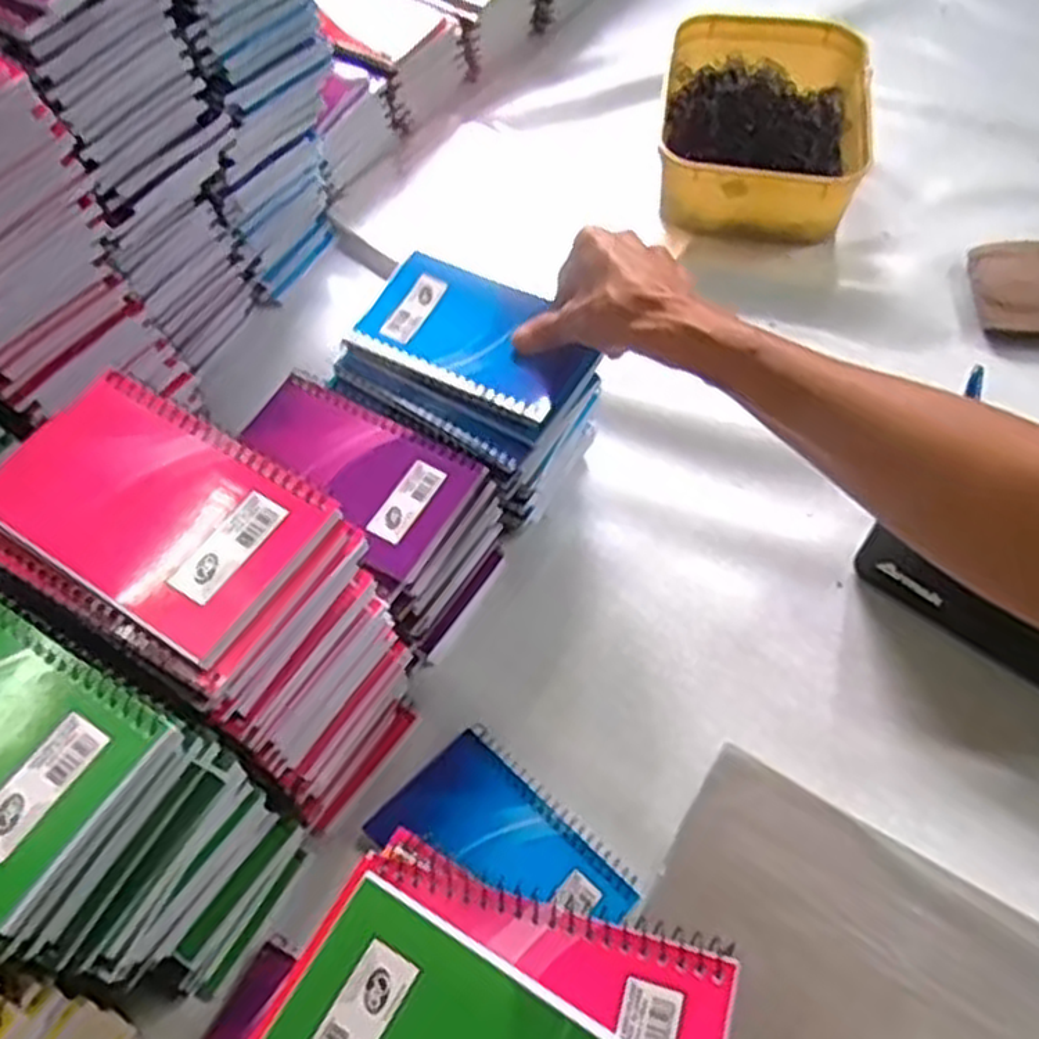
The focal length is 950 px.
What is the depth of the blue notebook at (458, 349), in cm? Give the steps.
Opposite edges: (380, 291), (581, 383)
Physical span ≈ 13.1 cm
Span in pixels = √((581 - 380)² + (383 - 291)²) = 221 px
Depth = focal length × physical span / span in pixels = 950 × 13.1 / 221 = 56.3 cm
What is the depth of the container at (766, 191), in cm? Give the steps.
Opposite edges: (765, 15), (766, 239)
Physical span ≈ 18.2 cm
Span in pixels = √((766 - 765)² + (239 - 15)²) = 224 px
Depth = focal length × physical span / span in pixels = 950 × 18.2 / 224 = 77.2 cm
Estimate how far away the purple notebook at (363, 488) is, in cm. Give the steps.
Opposite edges: (266, 403), (446, 535)
Physical span ≈ 12.2 cm
Span in pixels = √((446 - 266)² + (535 - 403)²) = 223 px
Depth = focal length × physical span / span in pixels = 950 × 12.2 / 223 = 52.0 cm
